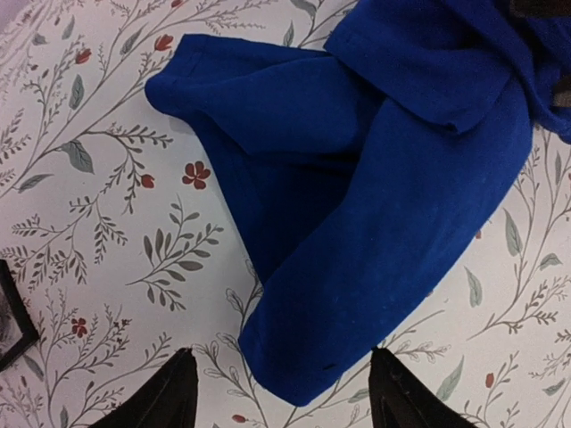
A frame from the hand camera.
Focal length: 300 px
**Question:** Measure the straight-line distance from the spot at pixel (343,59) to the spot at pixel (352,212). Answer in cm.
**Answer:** 8.6 cm

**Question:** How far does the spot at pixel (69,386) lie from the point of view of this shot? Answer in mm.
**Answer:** 153 mm

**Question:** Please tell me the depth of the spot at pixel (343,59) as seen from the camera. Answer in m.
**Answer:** 0.148 m

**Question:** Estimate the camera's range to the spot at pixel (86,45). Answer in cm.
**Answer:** 18.6 cm

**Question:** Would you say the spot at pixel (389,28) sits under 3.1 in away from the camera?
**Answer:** No

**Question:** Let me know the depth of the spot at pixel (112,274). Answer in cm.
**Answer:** 16.2 cm

